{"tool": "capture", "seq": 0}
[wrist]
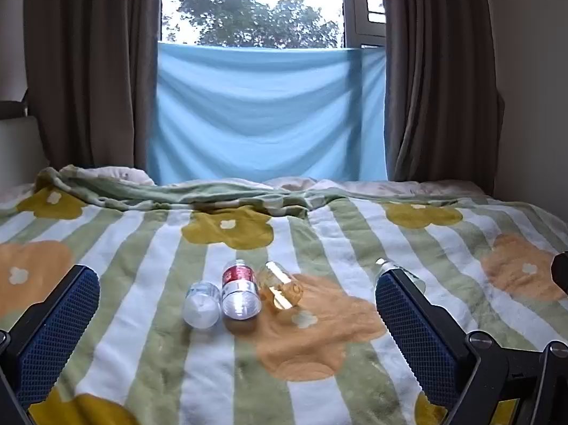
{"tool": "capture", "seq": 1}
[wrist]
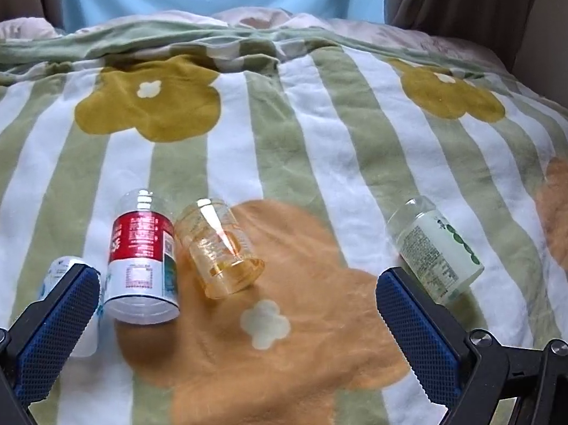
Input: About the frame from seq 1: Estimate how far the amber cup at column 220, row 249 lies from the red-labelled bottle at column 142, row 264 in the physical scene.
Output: The distance is about 7 cm.
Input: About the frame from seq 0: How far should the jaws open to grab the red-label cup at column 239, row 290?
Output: I'd estimate 6 cm.
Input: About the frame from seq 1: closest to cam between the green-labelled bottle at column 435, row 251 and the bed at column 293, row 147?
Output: The nearer one is the green-labelled bottle.
